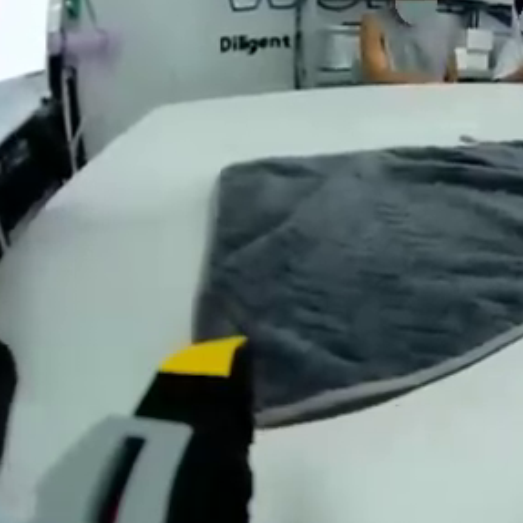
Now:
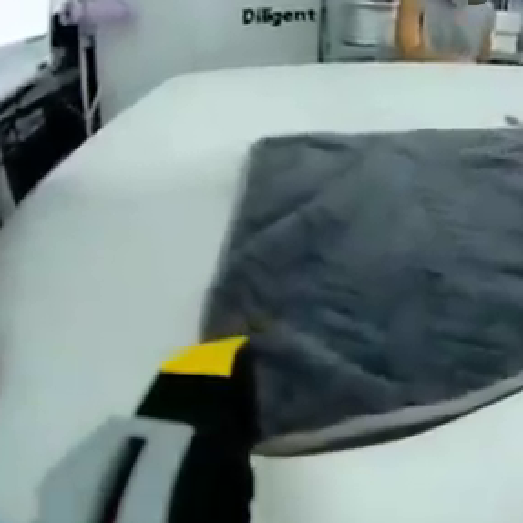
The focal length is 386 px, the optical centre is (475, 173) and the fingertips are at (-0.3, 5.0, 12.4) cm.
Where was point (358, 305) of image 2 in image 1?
[325, 303]
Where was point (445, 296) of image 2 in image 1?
[401, 293]
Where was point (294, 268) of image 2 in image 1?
[269, 277]
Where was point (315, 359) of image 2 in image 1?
[291, 348]
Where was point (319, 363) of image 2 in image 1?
[295, 351]
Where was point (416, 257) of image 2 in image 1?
[376, 263]
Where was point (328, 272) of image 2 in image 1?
[299, 278]
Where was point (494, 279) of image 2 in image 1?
[445, 277]
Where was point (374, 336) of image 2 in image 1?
[340, 327]
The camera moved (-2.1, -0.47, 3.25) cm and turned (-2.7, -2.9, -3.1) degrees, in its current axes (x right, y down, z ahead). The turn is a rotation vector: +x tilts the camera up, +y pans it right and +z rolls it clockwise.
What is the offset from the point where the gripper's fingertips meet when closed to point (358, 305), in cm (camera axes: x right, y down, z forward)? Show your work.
Same point in image 1: (325, 303)
Lens distortion: too large to triangulate
Depth by eye: about 17.5 cm
Right of the camera: about -5.7 cm
Down from the camera: about 6.5 cm
Offset = (right, down, depth) - fingertips = (-5.7, 6.5, 17.5) - (-0.3, 5.0, 12.4) = (-5.4, 1.5, 5.1) cm
Would closing now pinch that exact spot? no
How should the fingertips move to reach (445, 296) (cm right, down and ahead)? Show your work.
Same point in image 1: (401, 293)
Lens distortion: too large to triangulate
Depth by eye: about 19.1 cm
Right of the camera: about -1.5 cm
Down from the camera: about 6.3 cm
Offset = (right, down, depth) - fingertips = (-1.5, 6.3, 19.1) - (-0.3, 5.0, 12.4) = (-1.2, 1.3, 6.7) cm
Would closing now pinch that exact spot? no
